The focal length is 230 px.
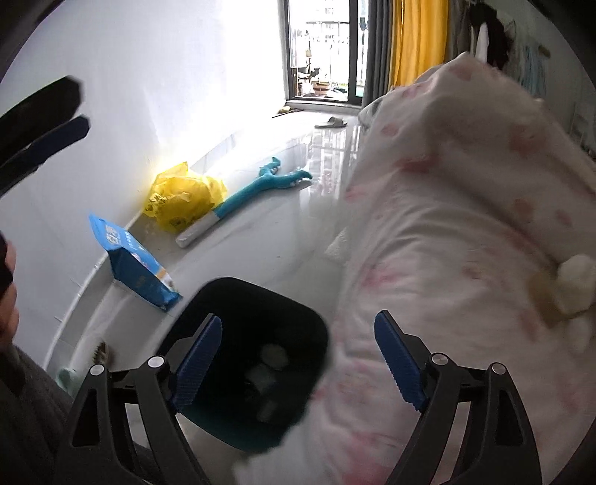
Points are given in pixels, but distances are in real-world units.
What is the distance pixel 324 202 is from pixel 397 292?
0.774 m

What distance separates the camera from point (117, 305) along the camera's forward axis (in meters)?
0.618

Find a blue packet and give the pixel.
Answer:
(133, 264)

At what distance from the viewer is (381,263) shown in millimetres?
221

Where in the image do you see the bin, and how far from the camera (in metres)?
[259, 291], 0.337 metres

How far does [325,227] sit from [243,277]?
1.112 feet

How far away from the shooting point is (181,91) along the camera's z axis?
0.766 metres

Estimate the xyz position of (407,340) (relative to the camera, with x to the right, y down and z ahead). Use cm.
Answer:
(4.7, 3.8, 8.5)

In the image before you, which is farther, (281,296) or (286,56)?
(286,56)

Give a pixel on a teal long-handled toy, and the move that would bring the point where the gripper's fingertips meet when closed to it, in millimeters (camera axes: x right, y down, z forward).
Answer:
[261, 182], offset (-157, -332, 822)

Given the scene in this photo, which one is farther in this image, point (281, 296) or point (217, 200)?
point (217, 200)

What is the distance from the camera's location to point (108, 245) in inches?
15.72

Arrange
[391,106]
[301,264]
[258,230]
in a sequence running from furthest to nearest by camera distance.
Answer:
[258,230]
[301,264]
[391,106]

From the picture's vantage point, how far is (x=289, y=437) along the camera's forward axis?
0.188 m

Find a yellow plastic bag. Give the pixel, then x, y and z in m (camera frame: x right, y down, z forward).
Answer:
(182, 197), at (-0.422, -0.197, 0.753)

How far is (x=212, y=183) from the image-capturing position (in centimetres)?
83.8

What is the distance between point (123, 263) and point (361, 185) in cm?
53.7

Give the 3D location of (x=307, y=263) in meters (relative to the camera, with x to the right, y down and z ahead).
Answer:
(0.031, 0.037, 0.717)

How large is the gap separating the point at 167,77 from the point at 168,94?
86mm

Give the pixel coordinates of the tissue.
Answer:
[577,283]

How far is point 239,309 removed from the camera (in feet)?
1.244

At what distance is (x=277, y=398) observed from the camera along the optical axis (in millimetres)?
441
